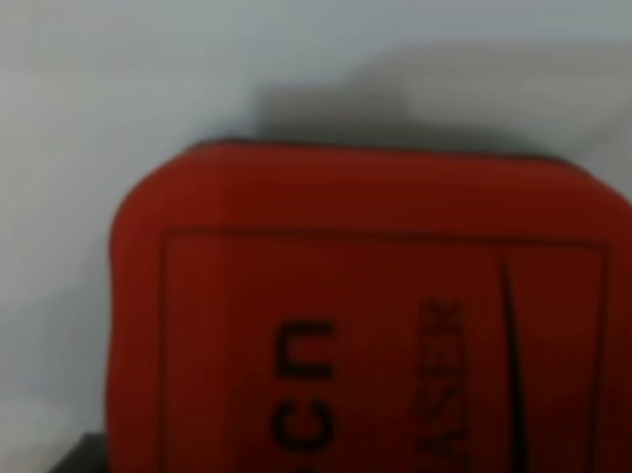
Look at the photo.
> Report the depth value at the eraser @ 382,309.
95 millimetres
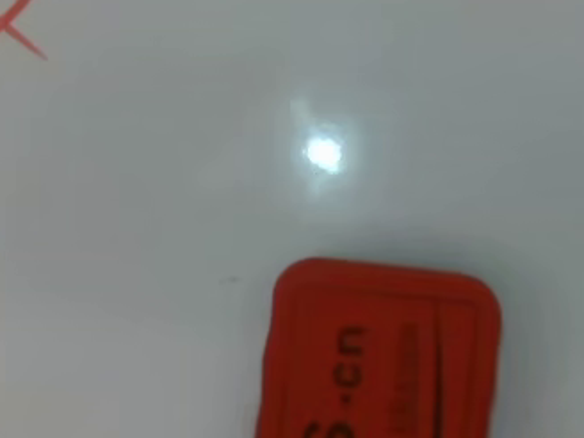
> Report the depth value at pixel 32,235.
290 millimetres
